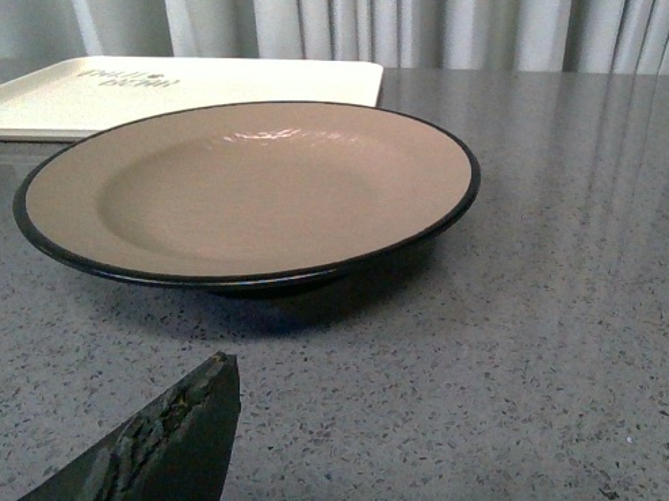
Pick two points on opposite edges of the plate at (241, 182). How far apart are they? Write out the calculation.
Actual span ~ 20.1 cm
Edges: (14, 209), (476, 191)
Apparent span = sqrt((476 - 14)**2 + (209 - 191)**2) = 462 px
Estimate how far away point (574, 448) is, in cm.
18.7
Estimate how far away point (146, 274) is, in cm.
18.8
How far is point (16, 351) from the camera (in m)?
0.226
